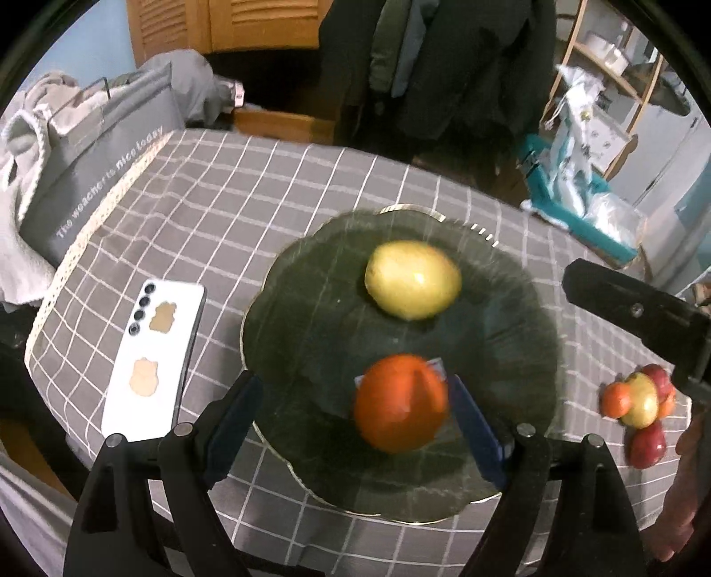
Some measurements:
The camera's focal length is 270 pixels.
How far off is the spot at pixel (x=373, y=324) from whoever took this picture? around 23.2 cm
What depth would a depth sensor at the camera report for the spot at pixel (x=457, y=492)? around 16.5 cm
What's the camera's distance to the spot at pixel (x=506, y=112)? around 40.5 cm
